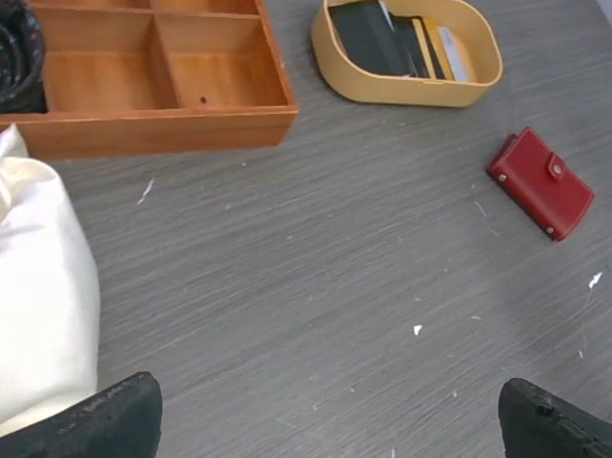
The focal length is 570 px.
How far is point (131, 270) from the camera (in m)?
0.395
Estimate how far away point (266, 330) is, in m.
0.424
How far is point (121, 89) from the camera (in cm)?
42.7
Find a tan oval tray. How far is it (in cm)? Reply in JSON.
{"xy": [362, 87], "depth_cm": 49.7}
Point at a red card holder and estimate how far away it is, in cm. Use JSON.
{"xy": [527, 169], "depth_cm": 56.2}
